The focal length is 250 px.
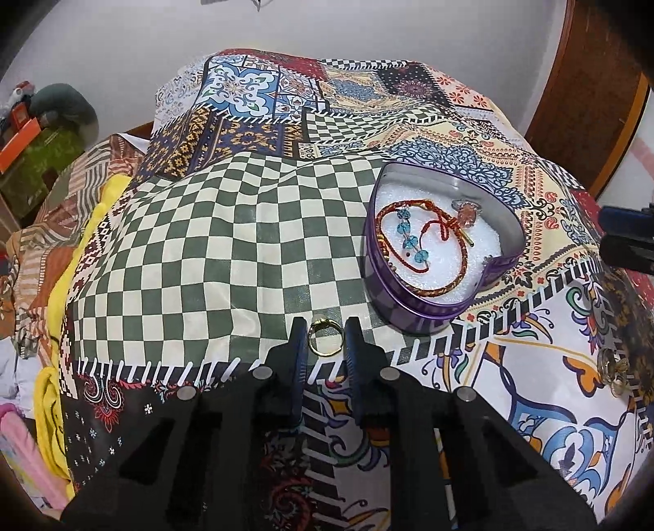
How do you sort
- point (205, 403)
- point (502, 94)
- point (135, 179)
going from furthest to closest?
1. point (502, 94)
2. point (135, 179)
3. point (205, 403)

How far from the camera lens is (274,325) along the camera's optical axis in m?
0.115

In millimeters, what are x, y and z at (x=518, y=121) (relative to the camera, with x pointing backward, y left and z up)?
(-1366, -1570, 1173)

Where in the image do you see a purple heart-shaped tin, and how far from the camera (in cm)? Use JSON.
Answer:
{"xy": [393, 302], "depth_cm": 11.4}

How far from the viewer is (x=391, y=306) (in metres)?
0.116

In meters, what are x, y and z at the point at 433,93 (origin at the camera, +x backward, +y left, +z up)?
(-0.452, -0.246, 0.399)

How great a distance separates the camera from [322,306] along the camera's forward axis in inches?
4.99

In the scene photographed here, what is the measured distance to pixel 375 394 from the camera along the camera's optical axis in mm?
72

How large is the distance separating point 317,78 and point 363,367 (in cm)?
52.7

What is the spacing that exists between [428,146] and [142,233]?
253 mm

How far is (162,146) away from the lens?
0.261m

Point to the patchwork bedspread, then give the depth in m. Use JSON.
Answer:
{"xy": [196, 245], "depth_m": 0.127}

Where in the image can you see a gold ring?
(325,338)

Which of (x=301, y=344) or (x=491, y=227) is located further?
(x=491, y=227)

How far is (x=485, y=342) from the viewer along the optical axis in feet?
0.374

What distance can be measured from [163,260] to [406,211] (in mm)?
143

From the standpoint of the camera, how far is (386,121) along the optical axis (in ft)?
0.972

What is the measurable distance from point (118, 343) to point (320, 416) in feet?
0.397

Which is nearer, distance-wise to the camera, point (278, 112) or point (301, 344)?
point (301, 344)

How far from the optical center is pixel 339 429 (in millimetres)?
89
